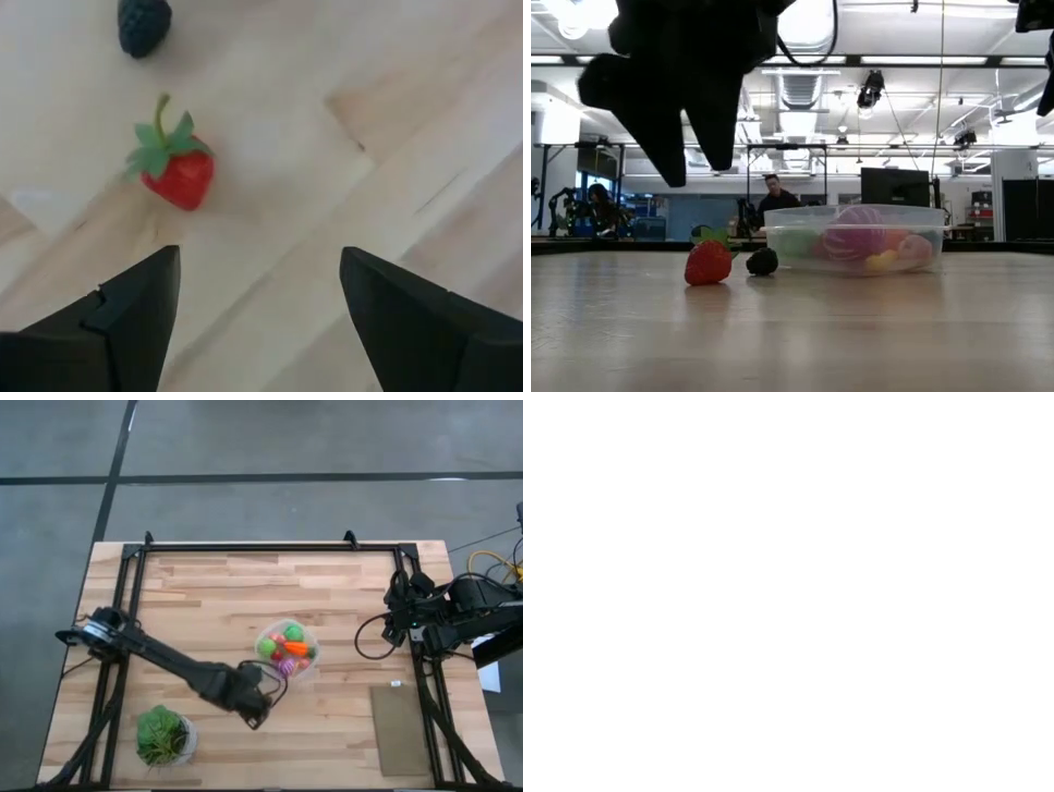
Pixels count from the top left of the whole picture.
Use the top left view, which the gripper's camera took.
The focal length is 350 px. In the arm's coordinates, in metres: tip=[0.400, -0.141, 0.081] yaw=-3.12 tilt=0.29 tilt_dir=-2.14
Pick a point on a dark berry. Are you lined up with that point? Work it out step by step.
Dark berry: at (145, 25)
Spot straight below the gripper: (228, 224)
Offset right in the picture ≈ -0.036 m
Offset up in the picture ≈ 0.087 m
Picture right, in the arm's axes = (cos(yaw), sin(yaw)) = (cos(-3.12), sin(-3.12)) = (-1.000, -0.022)
Picture up, in the arm's axes = (-sin(yaw), cos(yaw)) = (0.022, -1.000)
Move = offset right * picture right + offset up * picture up = -0.036 * (-1.000, -0.022) + 0.087 * (0.022, -1.000) = (0.038, -0.086) m
Target = tip + move = (0.400, -0.141) + (0.038, -0.086) = (0.438, -0.227) m
Distance to move = sqrt(0.038^2 + (-0.086)^2) = 0.094 m
Lined up (within 0.02 m)? 0.094 >= 0.02, so no
